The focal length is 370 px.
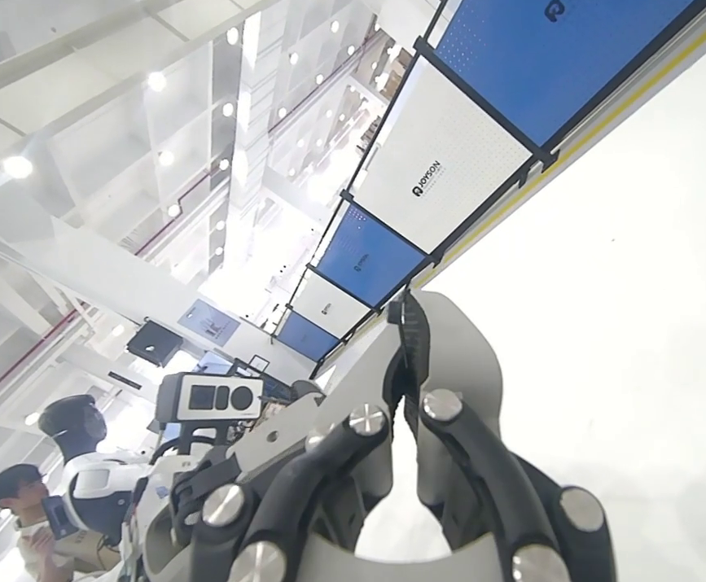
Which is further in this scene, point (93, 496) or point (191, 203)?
point (191, 203)

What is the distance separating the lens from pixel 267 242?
6.051 metres

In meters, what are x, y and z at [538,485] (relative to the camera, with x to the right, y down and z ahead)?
(0.039, 0.041, 0.066)

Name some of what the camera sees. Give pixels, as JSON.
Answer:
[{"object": "zip tie", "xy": [397, 311]}]

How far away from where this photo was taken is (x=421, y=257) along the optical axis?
3193mm

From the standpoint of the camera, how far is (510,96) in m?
1.737

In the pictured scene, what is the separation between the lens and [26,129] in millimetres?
3144

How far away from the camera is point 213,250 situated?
19.558ft

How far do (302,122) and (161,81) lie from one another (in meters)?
2.023

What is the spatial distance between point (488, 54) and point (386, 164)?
98.5cm

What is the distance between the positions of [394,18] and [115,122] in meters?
3.279

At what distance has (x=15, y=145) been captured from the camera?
310.4 cm

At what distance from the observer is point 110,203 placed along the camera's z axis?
4544 mm

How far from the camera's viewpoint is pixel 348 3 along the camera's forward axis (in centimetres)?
546.7

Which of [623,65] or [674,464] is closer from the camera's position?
[674,464]

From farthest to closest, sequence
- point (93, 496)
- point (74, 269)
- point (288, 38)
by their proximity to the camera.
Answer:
1. point (288, 38)
2. point (74, 269)
3. point (93, 496)

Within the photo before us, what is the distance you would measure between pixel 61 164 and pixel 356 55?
153.85 inches

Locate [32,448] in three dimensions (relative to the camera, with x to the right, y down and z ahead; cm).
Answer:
(-361.2, 189.1, 505.9)
